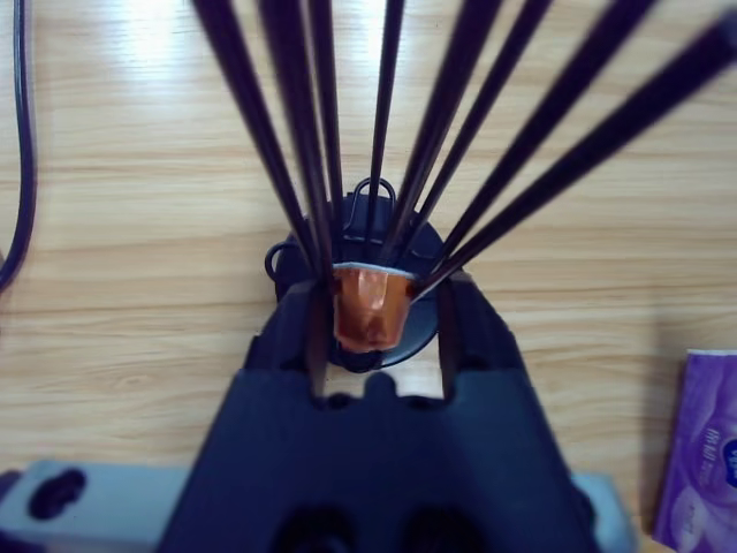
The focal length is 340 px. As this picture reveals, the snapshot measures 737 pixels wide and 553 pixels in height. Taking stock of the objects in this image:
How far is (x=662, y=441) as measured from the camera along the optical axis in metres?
0.222

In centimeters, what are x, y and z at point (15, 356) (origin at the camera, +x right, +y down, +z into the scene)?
(-21.2, 3.8, 19.3)

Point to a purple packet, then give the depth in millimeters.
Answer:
(703, 449), 194 millimeters

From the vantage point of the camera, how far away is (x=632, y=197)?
0.249 metres

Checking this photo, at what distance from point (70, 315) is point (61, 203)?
0.072 meters

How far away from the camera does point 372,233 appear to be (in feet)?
0.689

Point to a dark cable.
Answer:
(27,167)

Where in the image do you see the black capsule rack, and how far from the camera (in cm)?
[369, 237], 20.9 cm

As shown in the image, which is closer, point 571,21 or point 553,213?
point 553,213

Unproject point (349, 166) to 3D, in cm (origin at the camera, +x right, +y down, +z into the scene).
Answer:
(-2.0, -8.5, 23.2)

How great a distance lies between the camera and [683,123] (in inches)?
10.39

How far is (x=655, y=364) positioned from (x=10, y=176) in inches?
17.32

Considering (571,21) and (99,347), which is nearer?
(99,347)

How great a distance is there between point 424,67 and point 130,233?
23.0 centimetres

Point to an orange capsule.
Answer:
[369,307]

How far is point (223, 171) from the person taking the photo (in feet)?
0.731

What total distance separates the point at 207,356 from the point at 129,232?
9.2 centimetres

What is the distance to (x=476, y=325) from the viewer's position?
77 millimetres

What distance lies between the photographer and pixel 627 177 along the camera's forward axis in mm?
251

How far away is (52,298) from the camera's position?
201 millimetres
